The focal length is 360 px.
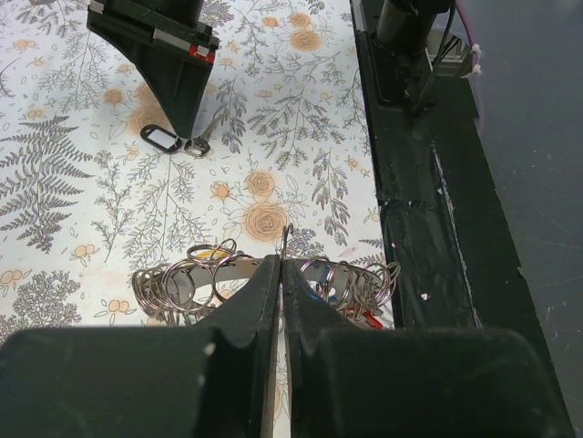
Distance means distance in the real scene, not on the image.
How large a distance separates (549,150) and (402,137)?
0.165m

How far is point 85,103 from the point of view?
0.384 metres

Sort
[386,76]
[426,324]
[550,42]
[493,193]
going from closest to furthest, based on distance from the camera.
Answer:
[426,324] → [493,193] → [386,76] → [550,42]

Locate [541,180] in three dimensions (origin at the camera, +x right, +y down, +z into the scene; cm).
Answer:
(26.9, -4.4, 37.0)

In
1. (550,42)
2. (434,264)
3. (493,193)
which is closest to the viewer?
(434,264)

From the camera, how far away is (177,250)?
12.37 inches

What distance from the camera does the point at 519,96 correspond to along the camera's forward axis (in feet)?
1.391

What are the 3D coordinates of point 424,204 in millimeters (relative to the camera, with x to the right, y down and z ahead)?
(137, -17, 350)

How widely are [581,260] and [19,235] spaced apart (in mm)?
514

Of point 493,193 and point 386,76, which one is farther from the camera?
point 386,76

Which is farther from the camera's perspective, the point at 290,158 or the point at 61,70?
the point at 61,70

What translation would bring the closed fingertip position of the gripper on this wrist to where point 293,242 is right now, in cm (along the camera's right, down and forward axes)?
(1.0, 0.0, 17.4)

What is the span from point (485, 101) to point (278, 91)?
0.245 metres

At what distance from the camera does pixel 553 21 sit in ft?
1.620

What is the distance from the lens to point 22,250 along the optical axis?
30.7cm

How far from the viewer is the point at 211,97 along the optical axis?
39.8 cm

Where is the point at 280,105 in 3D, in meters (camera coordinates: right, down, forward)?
(-0.005, -0.130, 0.397)

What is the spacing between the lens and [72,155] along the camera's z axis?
35.3 cm

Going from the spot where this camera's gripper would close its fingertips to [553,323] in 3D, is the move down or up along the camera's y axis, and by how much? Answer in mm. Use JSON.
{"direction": "down", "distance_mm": 69}

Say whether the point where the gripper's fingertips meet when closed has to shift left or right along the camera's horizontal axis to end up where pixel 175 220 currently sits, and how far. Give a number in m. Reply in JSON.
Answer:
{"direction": "left", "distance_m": 0.098}

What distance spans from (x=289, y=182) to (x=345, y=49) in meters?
0.211

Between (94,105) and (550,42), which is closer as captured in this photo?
(94,105)

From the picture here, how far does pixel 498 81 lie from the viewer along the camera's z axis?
434mm

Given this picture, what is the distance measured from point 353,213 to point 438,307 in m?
0.110

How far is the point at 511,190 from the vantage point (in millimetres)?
362

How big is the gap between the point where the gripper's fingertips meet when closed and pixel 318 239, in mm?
180

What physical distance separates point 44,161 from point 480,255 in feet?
1.403
